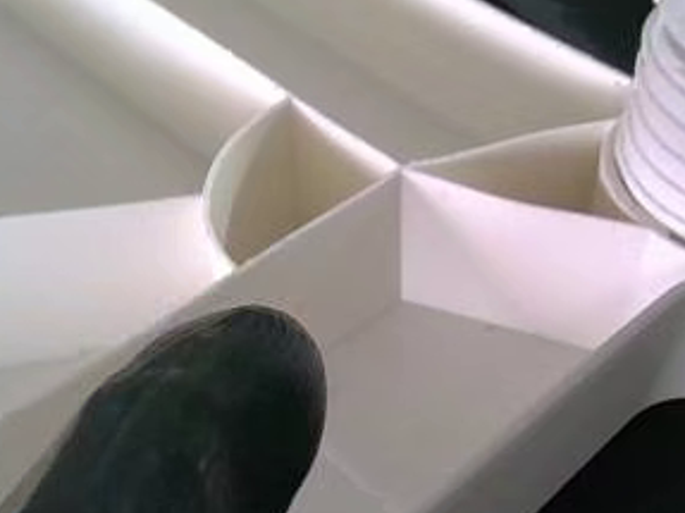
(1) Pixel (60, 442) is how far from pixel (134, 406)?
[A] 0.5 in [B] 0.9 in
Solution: A
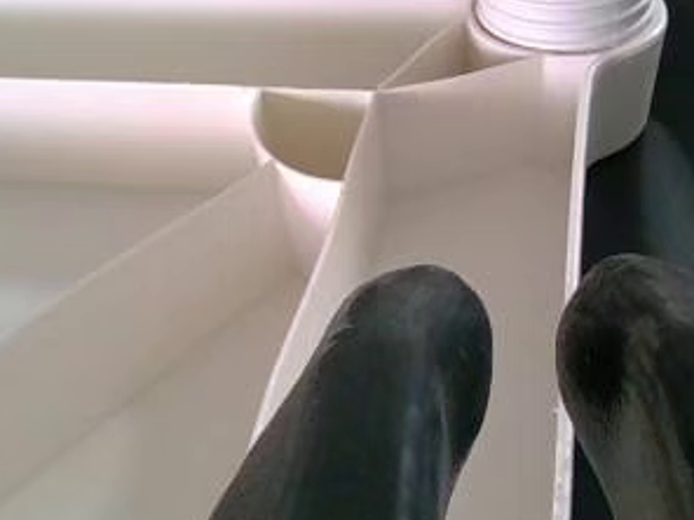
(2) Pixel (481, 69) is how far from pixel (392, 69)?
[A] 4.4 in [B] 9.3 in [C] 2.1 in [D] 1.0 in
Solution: D
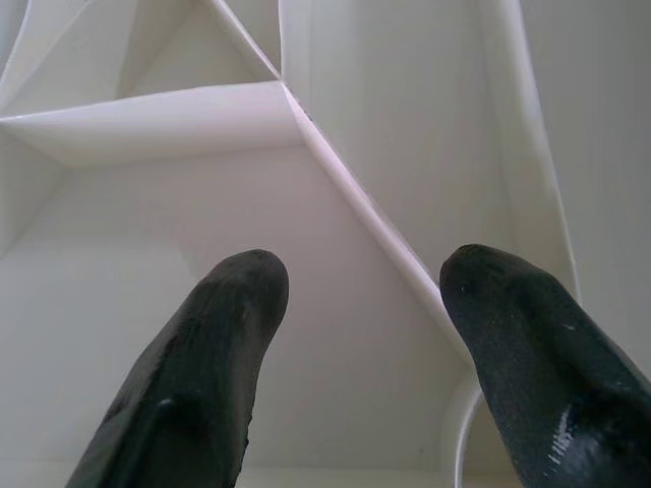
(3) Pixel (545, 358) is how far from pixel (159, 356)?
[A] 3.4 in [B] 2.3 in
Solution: B
